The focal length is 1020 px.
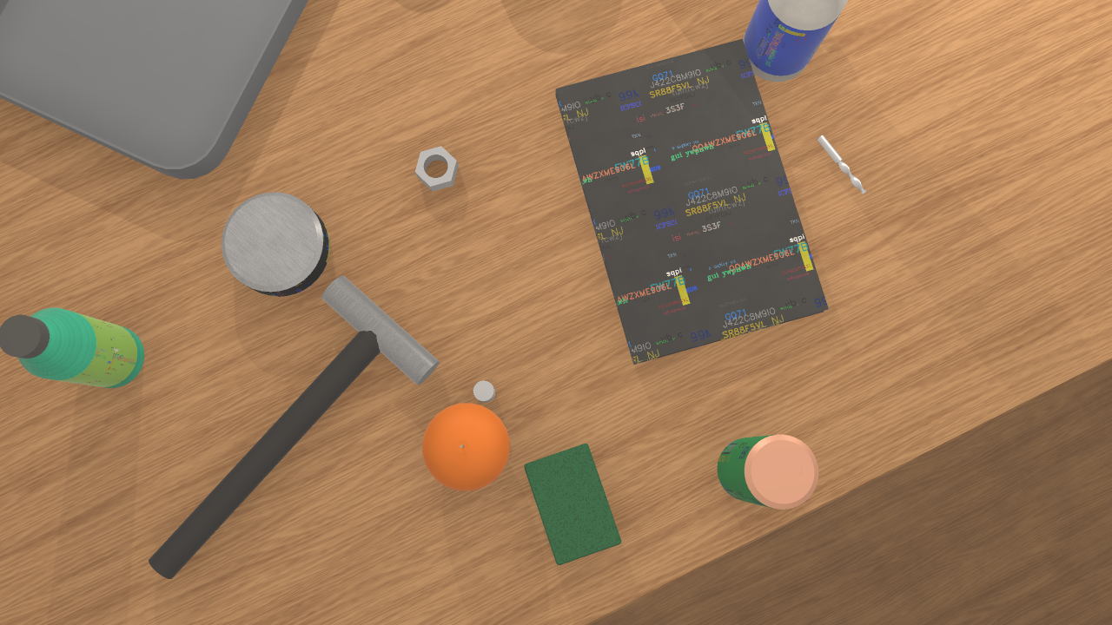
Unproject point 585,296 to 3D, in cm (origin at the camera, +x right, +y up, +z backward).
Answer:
(2.5, 1.4, -88.1)

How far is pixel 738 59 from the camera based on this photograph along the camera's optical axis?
893 mm

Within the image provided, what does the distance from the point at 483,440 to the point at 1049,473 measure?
1.13 meters

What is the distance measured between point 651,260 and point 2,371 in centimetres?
56.1

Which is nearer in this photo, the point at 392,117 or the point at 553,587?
the point at 553,587

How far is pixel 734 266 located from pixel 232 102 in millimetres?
461

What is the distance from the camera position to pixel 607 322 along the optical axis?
34.54 inches

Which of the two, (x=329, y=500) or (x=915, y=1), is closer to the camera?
(x=329, y=500)

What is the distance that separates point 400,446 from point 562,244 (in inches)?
8.71

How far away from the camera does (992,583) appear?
1.55m

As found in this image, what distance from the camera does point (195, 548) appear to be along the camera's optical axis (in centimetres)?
83.2

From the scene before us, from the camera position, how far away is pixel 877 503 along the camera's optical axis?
1.56 meters

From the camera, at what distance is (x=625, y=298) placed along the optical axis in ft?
2.83

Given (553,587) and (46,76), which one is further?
(46,76)

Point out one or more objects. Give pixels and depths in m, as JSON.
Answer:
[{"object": "nut", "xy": [427, 160], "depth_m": 0.886}, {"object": "sponge", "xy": [572, 503], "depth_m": 0.830}]

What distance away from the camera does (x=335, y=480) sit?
2.818 feet

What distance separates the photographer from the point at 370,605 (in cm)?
84.5

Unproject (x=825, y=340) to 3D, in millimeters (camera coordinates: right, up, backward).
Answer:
(230, -24, -875)
